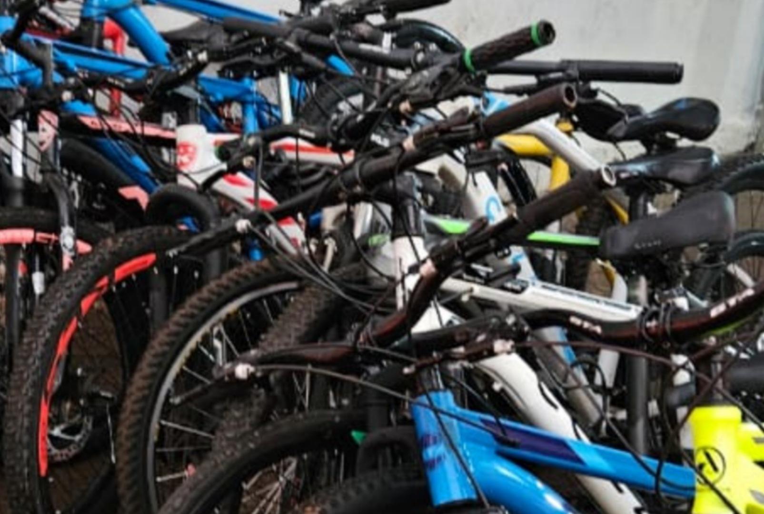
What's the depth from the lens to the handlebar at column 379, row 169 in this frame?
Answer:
6.9 feet.
